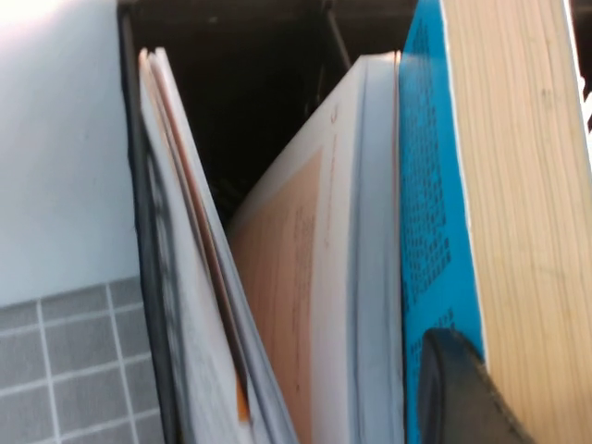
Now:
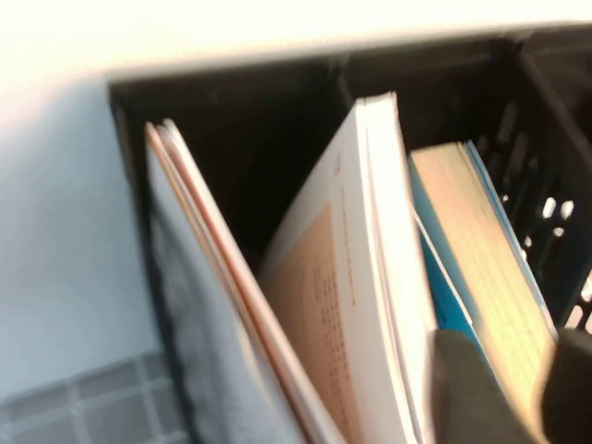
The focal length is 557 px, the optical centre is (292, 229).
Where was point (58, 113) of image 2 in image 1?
[63, 17]
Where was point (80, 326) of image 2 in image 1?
[56, 244]
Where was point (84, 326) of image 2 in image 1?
[60, 243]
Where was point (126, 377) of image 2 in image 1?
[95, 301]
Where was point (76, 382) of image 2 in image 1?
[46, 301]
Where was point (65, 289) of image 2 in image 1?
[46, 203]
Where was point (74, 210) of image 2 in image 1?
[65, 120]
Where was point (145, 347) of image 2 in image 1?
[119, 274]
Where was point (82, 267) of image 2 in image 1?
[66, 182]
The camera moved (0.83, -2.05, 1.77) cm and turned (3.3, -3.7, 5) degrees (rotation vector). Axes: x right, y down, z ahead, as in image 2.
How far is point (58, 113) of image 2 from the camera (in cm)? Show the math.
Match in image 1: (63, 17)
Lens distortion: small
Corrected for the turn = (63, 17) rotated by (-3.3, 3.7, -5) degrees = (92, 76)
Shift in y = 76 − 113 = -37 px
Pixels from centre = 76 − 229 = -153 px
Depth = (focal length × move down − pixels from centre × move ahead) ÷ shift = (557 × (-2.05) − (-153) × 1.77) ÷ (-37) = (-1141.85 − (-270.81)) ÷ (-37) = -871.04 ÷ (-37) = 23.5 cm
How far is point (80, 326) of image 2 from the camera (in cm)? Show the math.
Match in image 1: (56, 244)
Lens distortion: small
Corrected for the turn = (56, 244) rotated by (-3.3, 3.7, -5) degrees = (100, 294)
Shift in y = 294 − 326 = -32 px
Pixels from centre = 294 − 229 = 65 px
Depth = (focal length × move down − pixels from centre × move ahead) ÷ shift = (557 × (-2.05) − 65 × 1.77) ÷ (-32) = (-1141.85 − 115.05) ÷ (-32) = -1256.9 ÷ (-32) = 39.3 cm
